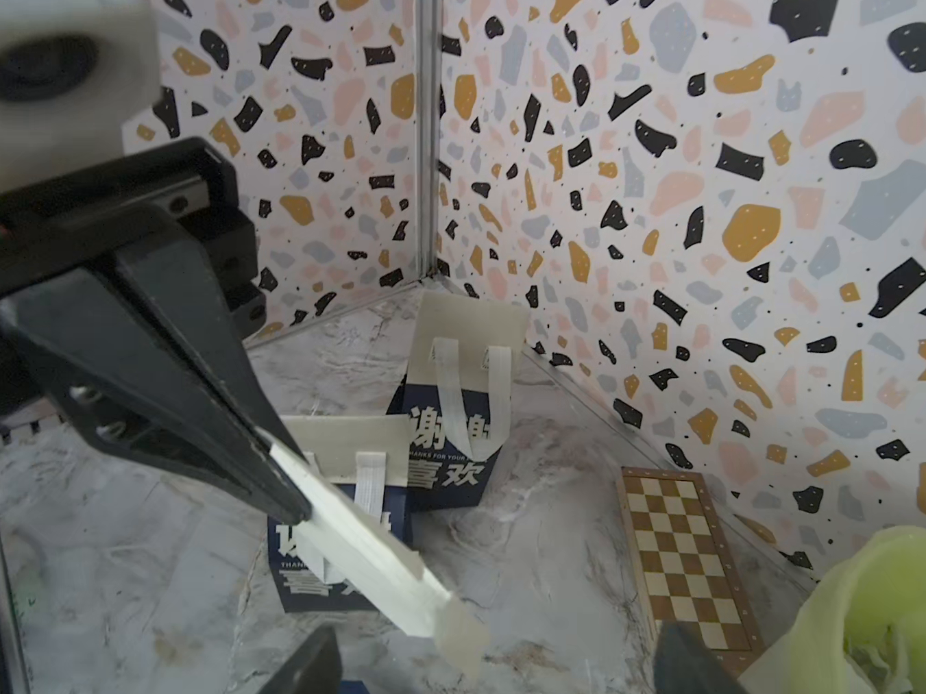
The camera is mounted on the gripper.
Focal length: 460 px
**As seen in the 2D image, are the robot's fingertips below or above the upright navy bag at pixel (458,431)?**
below

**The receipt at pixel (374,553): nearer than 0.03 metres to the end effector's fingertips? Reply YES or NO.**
NO

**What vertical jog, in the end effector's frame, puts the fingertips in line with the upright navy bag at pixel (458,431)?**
down 0.183 metres

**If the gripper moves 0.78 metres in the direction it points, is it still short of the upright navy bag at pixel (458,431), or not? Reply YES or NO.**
NO

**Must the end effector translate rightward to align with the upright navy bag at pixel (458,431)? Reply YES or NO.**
NO

